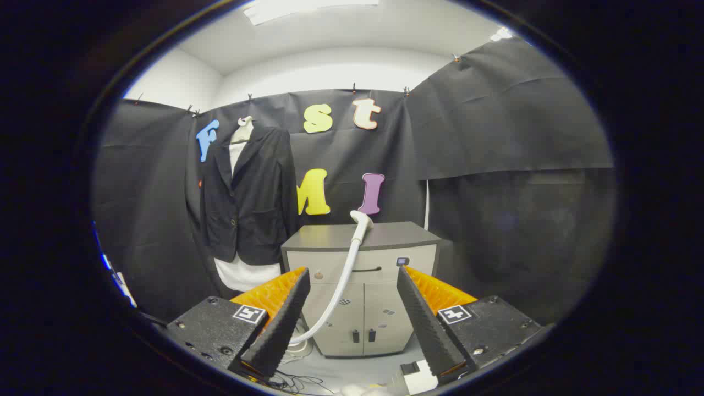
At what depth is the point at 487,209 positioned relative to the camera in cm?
65.6

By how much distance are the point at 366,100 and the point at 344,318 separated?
1486 mm

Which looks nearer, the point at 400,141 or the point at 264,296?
the point at 264,296

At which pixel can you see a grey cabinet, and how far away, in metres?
[360,258], 0.536 metres

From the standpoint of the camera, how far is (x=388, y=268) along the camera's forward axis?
21.44 inches

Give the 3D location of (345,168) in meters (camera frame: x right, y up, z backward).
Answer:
(-0.075, 0.236, -1.093)

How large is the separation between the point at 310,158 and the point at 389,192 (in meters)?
0.569

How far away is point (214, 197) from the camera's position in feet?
1.849

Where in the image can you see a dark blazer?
(250, 192)

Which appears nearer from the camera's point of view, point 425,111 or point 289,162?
point 289,162

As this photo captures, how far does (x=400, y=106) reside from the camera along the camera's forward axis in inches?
43.58

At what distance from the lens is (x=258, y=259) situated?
0.579 metres

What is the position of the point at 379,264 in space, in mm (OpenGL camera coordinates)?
(72, -240, -542)

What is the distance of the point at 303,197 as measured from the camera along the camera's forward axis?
104.3cm

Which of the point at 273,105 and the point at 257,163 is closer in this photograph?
the point at 257,163

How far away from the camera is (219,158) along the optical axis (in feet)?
1.853

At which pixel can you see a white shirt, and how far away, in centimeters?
[242, 275], 56.6 centimeters

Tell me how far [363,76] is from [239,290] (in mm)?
1821

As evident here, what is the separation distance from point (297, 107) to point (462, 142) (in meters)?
1.108

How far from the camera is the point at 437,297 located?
0.297ft
